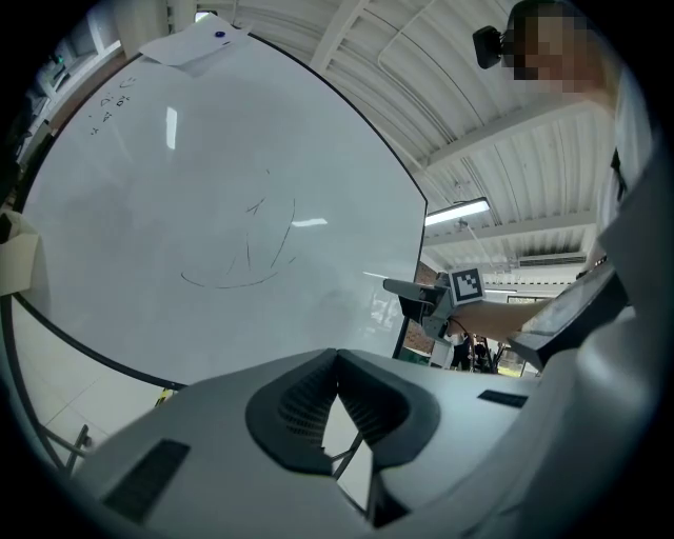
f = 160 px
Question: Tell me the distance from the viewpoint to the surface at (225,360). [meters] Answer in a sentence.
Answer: The distance from the camera to the surface at (225,360) is 0.284 meters.

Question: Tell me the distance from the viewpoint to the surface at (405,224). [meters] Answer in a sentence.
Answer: The distance from the camera to the surface at (405,224) is 0.694 meters.

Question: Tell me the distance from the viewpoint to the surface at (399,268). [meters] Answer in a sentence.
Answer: The distance from the camera to the surface at (399,268) is 0.675 meters.

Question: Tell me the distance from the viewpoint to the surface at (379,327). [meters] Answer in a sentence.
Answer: The distance from the camera to the surface at (379,327) is 0.613 meters.

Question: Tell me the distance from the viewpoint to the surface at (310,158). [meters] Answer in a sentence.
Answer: The distance from the camera to the surface at (310,158) is 0.385 meters.

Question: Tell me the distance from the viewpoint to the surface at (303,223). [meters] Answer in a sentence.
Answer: The distance from the camera to the surface at (303,223) is 0.392 meters.

